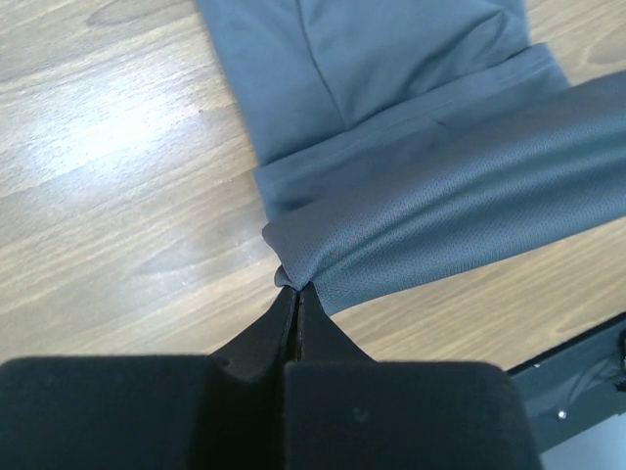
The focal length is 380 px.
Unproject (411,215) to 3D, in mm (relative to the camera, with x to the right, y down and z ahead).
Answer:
(37, -9, 149)

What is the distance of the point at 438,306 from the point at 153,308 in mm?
236

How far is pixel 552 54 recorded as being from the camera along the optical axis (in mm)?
269

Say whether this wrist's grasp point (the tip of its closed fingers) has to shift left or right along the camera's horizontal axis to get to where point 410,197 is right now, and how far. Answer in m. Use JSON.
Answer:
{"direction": "right", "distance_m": 0.043}

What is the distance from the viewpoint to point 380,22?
24.6cm

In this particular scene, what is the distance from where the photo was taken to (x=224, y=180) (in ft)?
0.865

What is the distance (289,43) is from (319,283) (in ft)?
0.566

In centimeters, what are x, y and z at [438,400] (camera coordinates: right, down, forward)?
(1.0, 1.3, 3.1)

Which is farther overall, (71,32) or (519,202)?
(71,32)

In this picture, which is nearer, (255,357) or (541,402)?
(255,357)

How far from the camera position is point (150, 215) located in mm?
261

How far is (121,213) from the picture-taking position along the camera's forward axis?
25.6 cm

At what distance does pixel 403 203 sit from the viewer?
0.147 meters

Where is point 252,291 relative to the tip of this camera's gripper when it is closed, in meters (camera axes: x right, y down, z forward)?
(-0.042, 0.021, 0.145)

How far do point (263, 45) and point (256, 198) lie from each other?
0.099 metres

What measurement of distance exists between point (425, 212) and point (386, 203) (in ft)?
0.054

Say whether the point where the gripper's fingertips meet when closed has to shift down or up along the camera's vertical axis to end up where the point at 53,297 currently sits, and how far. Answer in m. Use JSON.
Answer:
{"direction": "down", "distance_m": 0.021}

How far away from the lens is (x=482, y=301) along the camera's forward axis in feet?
1.134

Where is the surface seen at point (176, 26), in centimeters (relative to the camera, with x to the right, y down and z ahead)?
(-8.4, -12.8, 22.9)

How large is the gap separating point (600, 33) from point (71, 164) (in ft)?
1.274

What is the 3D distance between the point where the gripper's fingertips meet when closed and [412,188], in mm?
58

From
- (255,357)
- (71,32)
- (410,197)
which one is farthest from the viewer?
(71,32)

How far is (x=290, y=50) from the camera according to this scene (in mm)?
244

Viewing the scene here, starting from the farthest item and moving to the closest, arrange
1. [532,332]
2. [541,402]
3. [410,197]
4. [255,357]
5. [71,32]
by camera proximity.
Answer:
1. [541,402]
2. [532,332]
3. [71,32]
4. [410,197]
5. [255,357]

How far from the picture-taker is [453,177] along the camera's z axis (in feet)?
0.486

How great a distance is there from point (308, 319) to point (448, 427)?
7.1cm
